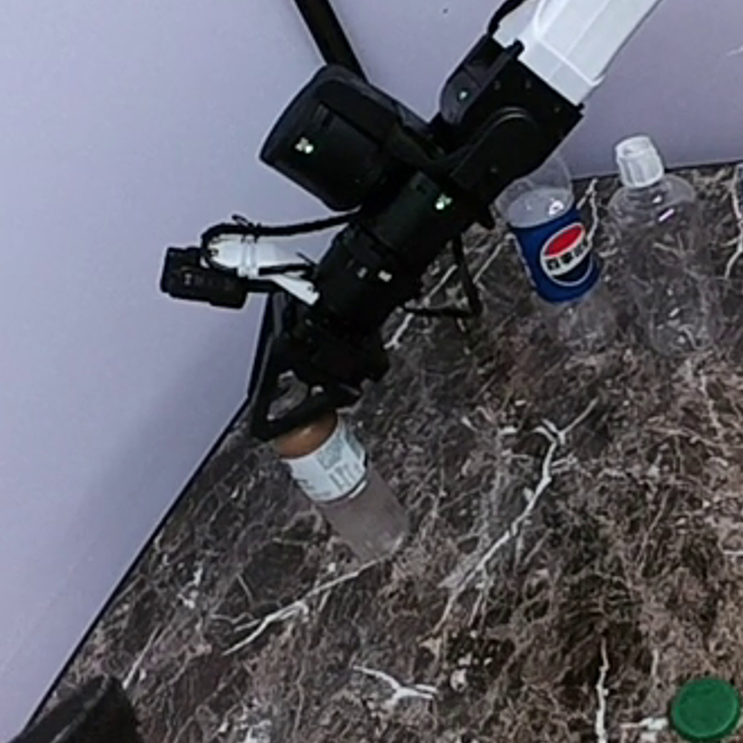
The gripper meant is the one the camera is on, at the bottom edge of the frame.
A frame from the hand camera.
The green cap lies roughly 36.0 cm from the fingertips.
